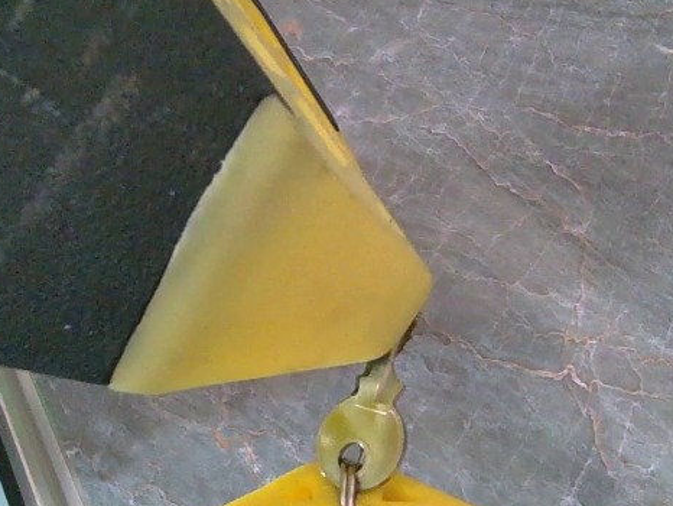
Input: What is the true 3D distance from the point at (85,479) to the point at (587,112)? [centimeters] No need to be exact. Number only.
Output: 34
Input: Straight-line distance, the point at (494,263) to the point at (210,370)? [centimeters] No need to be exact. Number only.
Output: 23
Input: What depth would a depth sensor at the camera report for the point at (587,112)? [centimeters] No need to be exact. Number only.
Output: 28
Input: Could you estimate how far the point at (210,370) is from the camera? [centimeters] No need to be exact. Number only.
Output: 6
